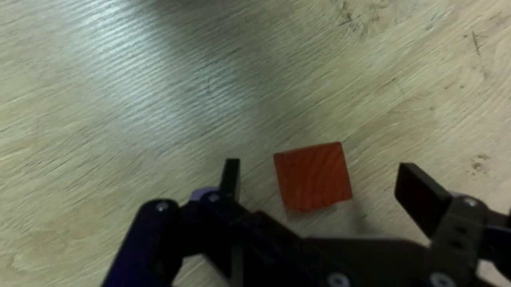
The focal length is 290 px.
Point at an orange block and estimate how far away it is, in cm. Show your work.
Location: (311, 168)
Endpoints: (279, 185), (347, 171)
Size in pixels = sqrt((347 - 279)^2 + (185 - 171)^2) = 69 px
Real size ≈ 4.7 cm
Depth = focal length * real size / size in pixels = 290 * 4.7 / 69 = 19.8 cm
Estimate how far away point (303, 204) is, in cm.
19.6
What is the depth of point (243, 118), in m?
0.222
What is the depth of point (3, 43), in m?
0.199
